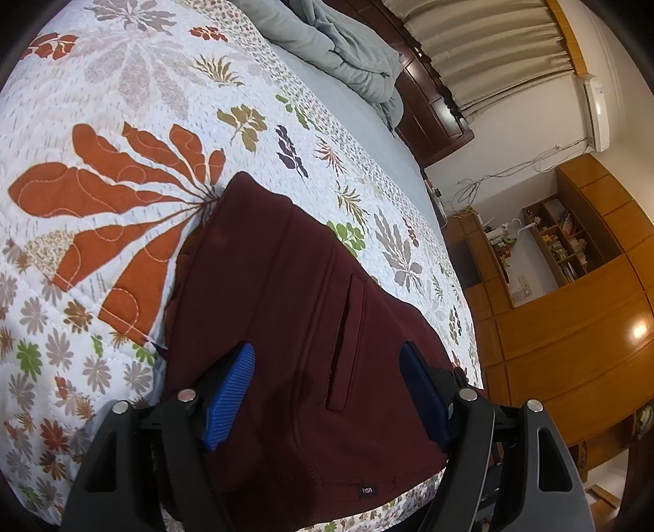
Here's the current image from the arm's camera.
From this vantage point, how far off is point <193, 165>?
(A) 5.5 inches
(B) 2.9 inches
A
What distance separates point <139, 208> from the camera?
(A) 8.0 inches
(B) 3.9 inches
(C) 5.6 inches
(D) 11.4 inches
B
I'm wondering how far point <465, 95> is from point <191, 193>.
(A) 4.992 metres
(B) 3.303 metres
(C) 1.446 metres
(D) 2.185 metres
D
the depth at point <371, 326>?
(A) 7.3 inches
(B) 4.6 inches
A
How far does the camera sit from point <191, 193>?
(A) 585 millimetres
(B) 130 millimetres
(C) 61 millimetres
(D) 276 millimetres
B
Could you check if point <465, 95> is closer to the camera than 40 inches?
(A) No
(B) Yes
A
